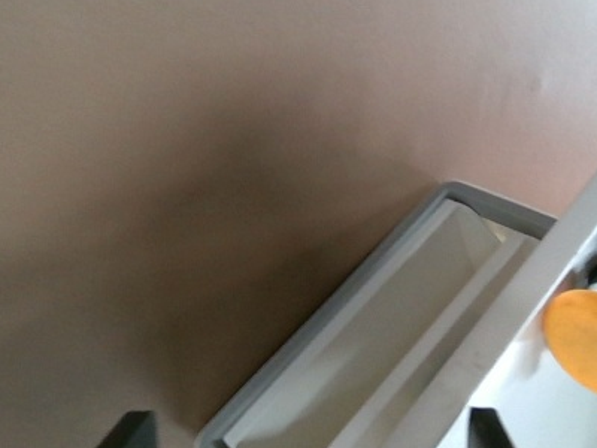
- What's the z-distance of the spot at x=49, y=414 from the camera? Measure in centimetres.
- It's 33.3 centimeters away.
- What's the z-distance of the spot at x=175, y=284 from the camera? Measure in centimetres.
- It's 35.0 centimeters away.
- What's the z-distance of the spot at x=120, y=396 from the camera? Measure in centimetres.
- It's 35.8 centimeters away.
